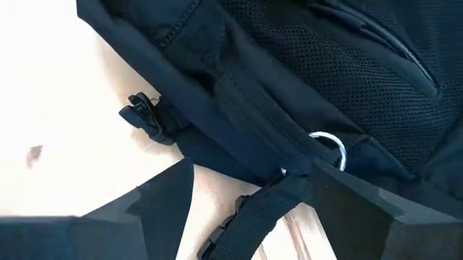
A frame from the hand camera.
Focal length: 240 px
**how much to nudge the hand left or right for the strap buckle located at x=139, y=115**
69 mm to the left

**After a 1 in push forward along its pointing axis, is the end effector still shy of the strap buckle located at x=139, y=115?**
Yes

